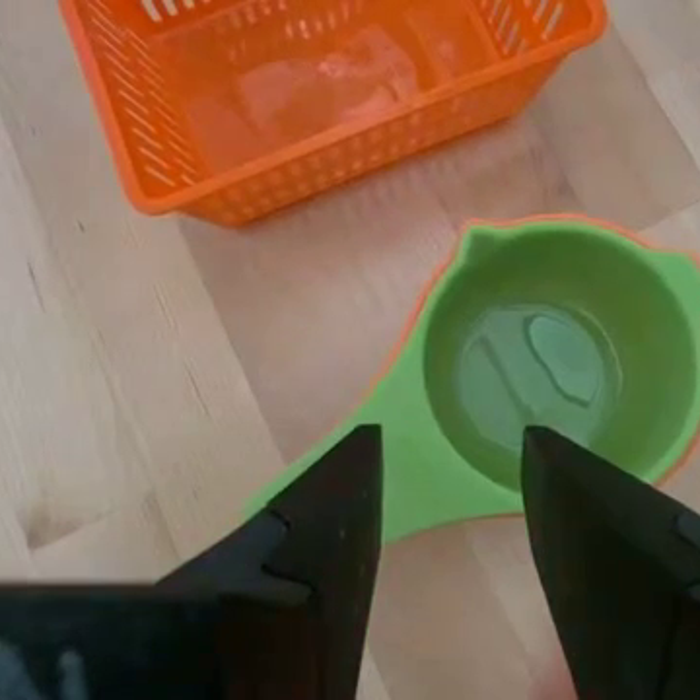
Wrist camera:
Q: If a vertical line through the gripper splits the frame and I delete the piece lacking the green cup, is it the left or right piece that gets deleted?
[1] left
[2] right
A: 1
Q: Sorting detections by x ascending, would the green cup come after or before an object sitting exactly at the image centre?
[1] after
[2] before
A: 1
